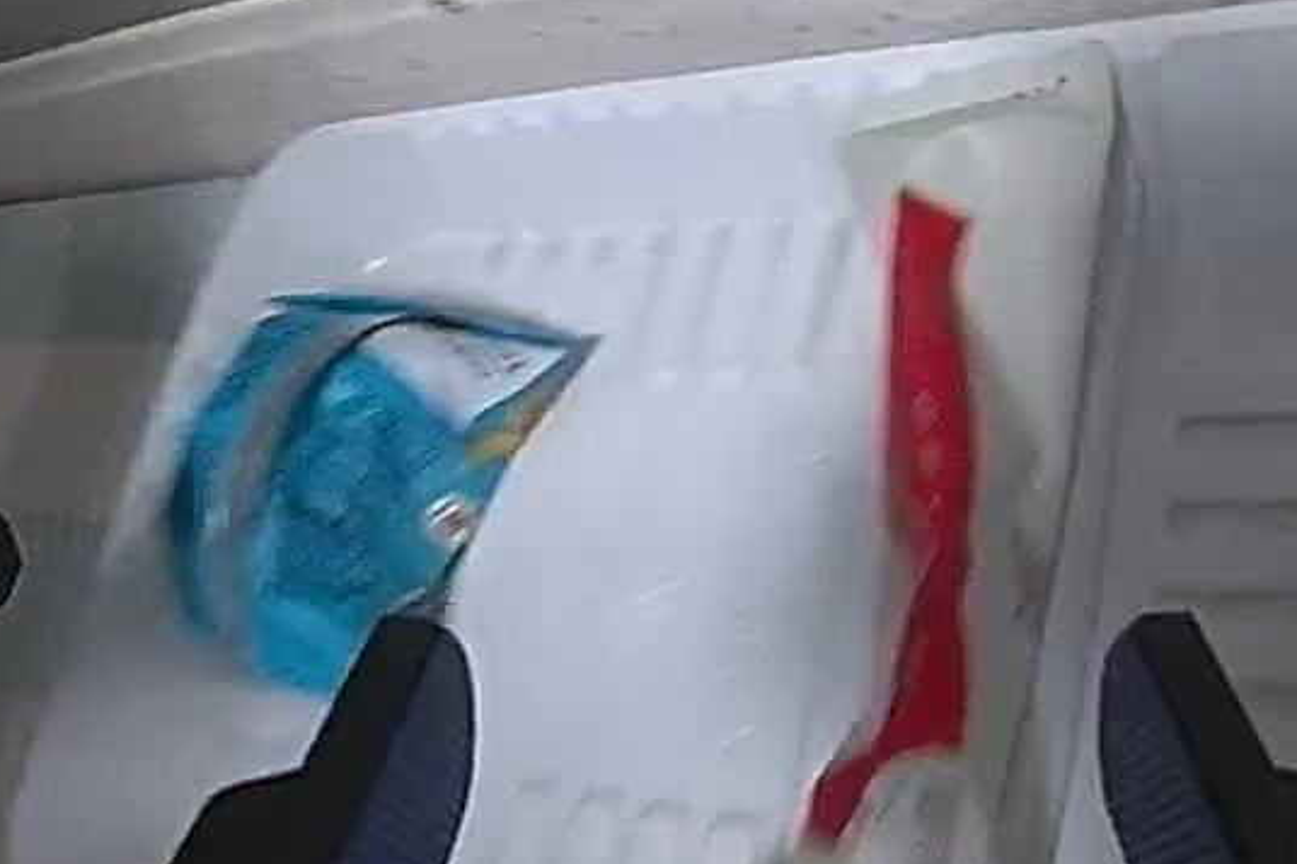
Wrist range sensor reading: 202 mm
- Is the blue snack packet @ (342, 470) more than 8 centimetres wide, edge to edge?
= No
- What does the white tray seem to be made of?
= Plastic
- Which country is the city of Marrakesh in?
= Marrakesh is in Morocco.
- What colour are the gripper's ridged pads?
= Dark blue
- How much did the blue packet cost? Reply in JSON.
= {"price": null, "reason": "can't tell from the photo"}
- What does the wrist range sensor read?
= The wrist range sensor reads 202 mm.
